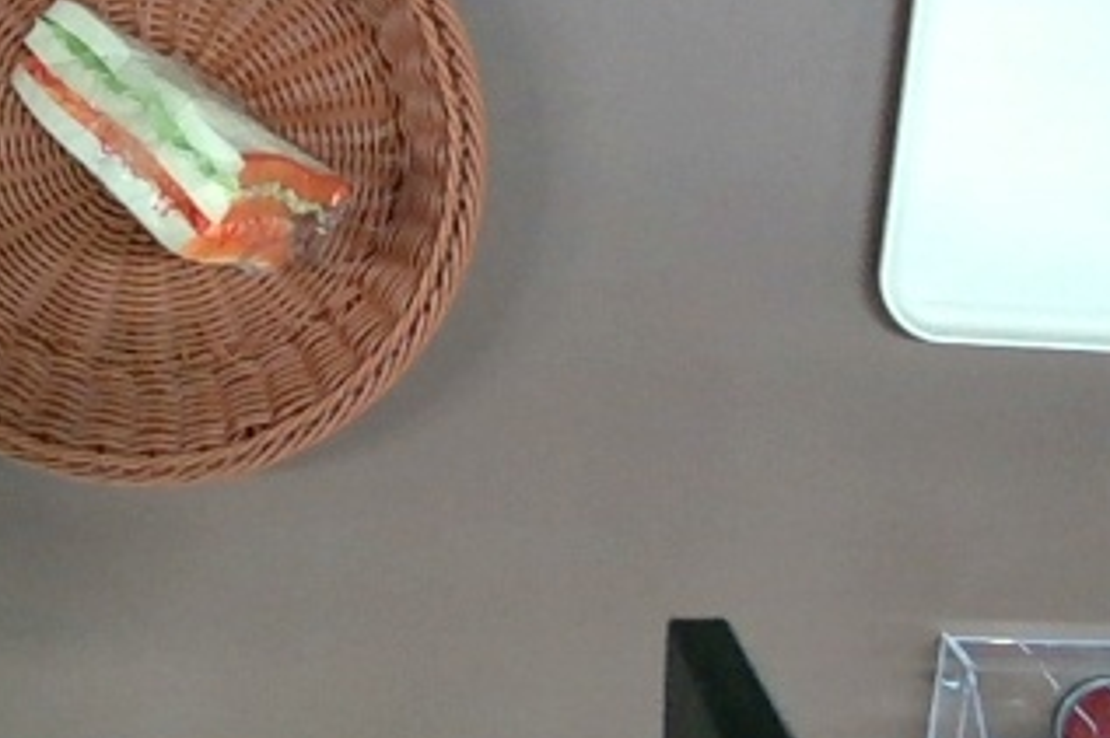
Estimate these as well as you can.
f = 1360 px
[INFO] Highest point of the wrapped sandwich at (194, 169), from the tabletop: 9.4 centimeters
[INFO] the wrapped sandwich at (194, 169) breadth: 5.9 centimeters
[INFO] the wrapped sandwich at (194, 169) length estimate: 15.4 centimeters
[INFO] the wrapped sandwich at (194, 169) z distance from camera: 54.0 centimeters
